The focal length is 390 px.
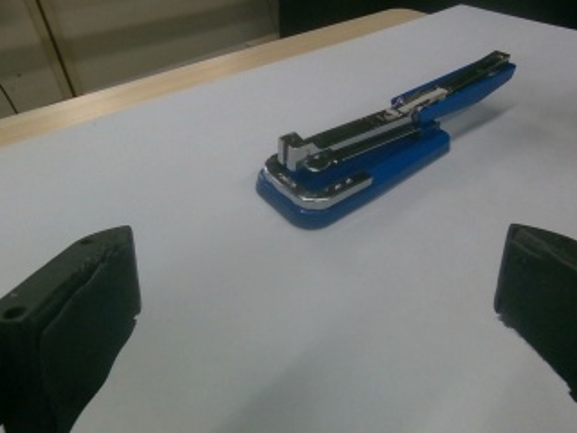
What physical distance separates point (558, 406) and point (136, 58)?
4.995 feet

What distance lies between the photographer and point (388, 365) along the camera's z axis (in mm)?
158

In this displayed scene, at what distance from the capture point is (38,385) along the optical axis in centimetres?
5.9

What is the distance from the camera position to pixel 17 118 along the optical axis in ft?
1.15

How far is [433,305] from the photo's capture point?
0.18m

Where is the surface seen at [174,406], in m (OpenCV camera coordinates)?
(-0.043, 0.071, 0.145)

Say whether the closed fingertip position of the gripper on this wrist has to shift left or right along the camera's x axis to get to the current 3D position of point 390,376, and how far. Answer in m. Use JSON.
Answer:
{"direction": "right", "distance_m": 0.034}

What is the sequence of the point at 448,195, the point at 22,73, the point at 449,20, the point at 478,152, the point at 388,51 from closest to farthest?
the point at 448,195, the point at 478,152, the point at 388,51, the point at 449,20, the point at 22,73

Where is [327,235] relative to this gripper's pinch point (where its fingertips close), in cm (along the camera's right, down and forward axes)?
(1.5, 0.3, 9.8)

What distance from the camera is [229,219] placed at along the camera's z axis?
0.723ft

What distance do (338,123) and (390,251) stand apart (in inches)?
5.24

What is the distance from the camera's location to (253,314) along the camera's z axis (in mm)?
175

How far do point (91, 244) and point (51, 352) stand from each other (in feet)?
0.08

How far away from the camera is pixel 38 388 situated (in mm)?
59

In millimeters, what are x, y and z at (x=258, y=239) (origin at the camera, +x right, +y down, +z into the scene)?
(-16, 12, 209)

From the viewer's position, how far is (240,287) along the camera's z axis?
18.6 centimetres

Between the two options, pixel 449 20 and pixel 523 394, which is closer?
pixel 523 394

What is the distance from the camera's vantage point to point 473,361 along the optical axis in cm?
15.9

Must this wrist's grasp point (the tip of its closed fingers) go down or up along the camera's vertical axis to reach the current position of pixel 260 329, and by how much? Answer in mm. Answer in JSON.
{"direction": "down", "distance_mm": 41}

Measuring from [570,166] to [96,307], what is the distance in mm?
292

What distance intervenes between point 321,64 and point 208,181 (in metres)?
0.21

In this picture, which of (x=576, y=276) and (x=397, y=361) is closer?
(x=576, y=276)

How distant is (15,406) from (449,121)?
0.31m

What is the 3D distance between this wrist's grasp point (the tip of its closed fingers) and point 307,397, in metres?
0.07

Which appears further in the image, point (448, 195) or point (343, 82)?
point (343, 82)

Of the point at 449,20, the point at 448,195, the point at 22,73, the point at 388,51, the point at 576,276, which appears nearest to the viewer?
the point at 576,276

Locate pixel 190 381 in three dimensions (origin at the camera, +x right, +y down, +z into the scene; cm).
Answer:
(-3.9, 6.5, 15.2)
